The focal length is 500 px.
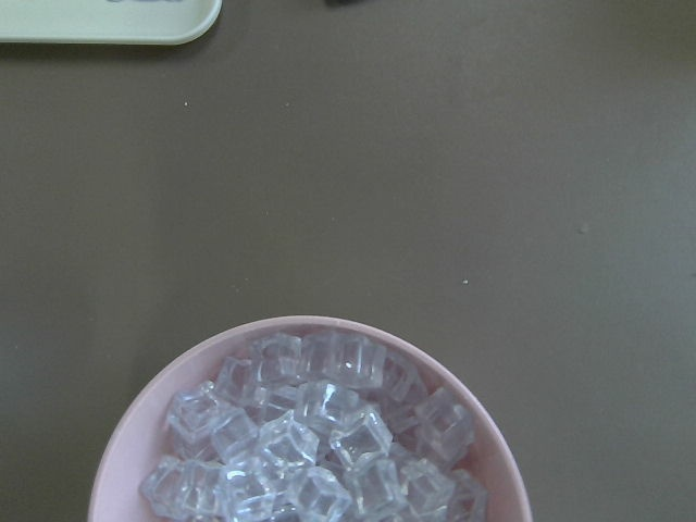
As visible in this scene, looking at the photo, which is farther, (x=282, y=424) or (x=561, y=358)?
(x=561, y=358)

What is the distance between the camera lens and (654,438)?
308 millimetres

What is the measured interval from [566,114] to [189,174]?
10.02 inches

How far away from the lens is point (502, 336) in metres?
0.320

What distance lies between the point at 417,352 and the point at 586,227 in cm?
16.7

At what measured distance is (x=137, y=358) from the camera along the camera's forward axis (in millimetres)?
335

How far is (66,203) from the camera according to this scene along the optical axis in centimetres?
34.8

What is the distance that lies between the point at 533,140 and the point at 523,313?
0.113 metres

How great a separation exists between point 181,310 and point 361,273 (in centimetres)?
12.3

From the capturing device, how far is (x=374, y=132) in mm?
338

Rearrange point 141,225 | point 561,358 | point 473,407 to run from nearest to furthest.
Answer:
point 473,407 → point 561,358 → point 141,225

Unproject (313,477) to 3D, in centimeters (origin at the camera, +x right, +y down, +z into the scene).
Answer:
(-1.8, 10.9, 25.1)

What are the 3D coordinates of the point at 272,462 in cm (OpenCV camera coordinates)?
(-3.9, 10.2, 25.3)

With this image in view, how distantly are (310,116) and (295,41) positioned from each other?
55 mm

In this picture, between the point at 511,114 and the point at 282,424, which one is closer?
the point at 282,424

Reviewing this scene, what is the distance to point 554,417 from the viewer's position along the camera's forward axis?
314 millimetres

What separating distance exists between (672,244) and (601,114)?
94mm

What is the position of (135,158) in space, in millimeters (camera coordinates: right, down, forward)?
(-148, -70, 348)

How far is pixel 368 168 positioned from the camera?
0.336 metres

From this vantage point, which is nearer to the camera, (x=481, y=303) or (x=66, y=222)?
(x=481, y=303)

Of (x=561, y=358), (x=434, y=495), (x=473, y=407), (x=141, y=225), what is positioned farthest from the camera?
(x=141, y=225)

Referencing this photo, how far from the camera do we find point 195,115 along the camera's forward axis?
348mm

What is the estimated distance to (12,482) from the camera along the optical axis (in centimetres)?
33.3
